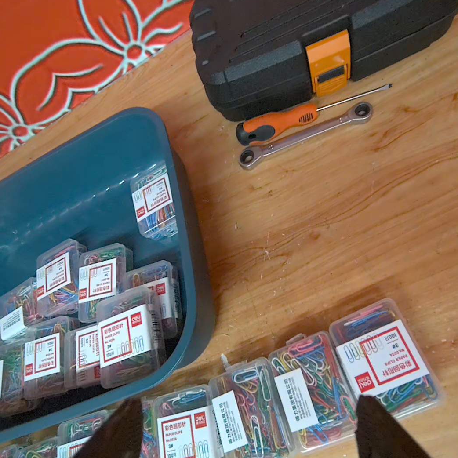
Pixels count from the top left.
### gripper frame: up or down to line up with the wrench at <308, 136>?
Up.

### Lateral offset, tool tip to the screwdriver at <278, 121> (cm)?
2.5 cm right.

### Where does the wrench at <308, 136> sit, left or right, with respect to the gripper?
Right.

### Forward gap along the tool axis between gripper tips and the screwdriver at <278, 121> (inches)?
10.1 in.

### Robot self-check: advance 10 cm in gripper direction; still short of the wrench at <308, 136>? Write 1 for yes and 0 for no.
1

